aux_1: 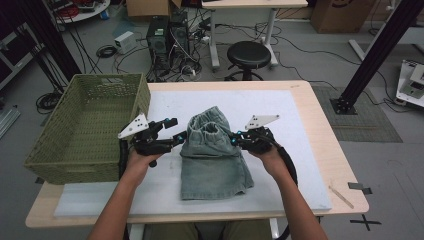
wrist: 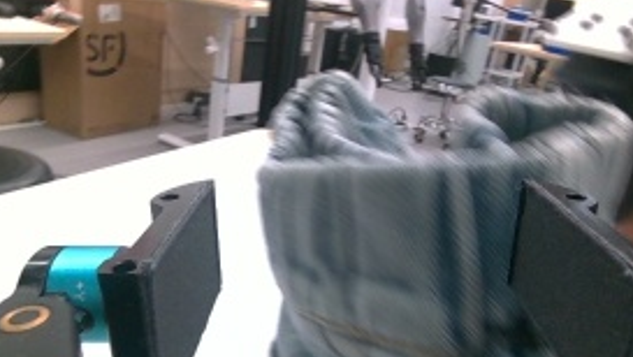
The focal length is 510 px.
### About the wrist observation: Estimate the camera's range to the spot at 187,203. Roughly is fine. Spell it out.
ten centimetres

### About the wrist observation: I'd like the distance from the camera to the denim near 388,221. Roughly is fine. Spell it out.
twelve centimetres

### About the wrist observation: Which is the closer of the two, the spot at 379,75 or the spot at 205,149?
the spot at 205,149

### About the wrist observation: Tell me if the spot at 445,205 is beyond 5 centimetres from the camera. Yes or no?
yes

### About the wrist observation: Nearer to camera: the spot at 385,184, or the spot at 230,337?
the spot at 385,184

